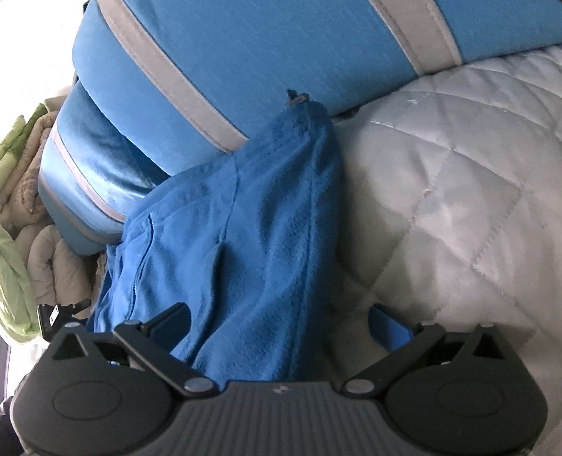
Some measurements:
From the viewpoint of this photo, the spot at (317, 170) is 16 centimeters away.
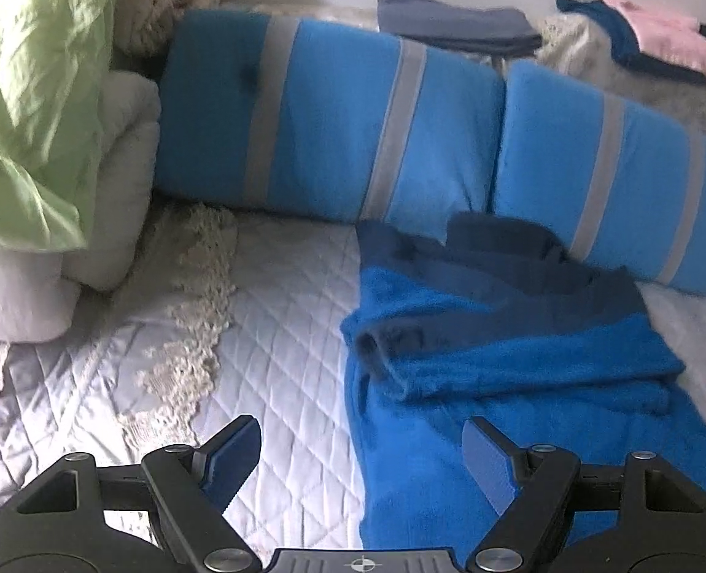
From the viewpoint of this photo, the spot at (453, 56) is 63 centimeters away.
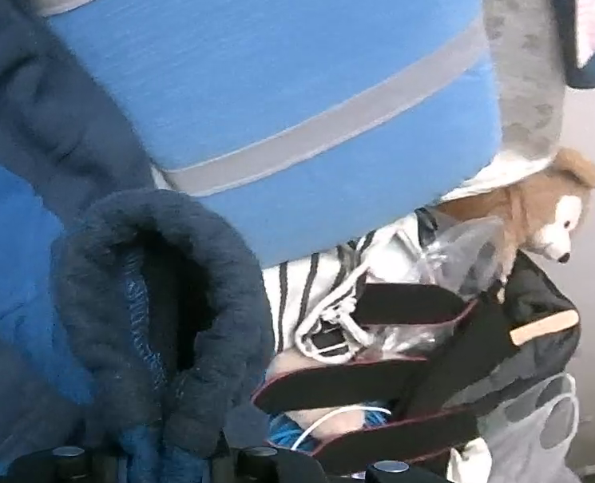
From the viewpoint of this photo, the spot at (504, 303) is 115 centimeters away.
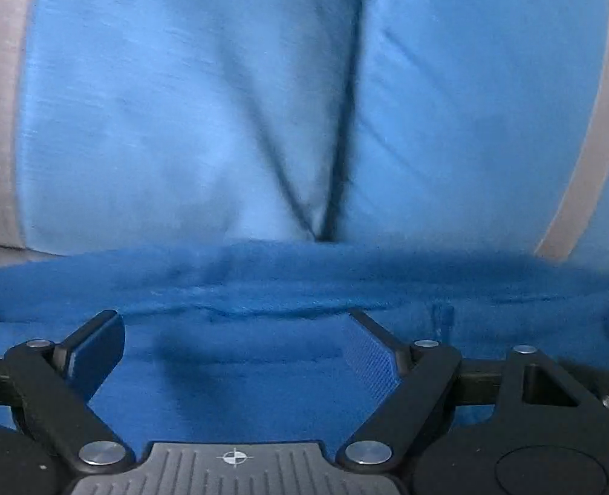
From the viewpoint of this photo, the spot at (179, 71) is 18 centimeters away.
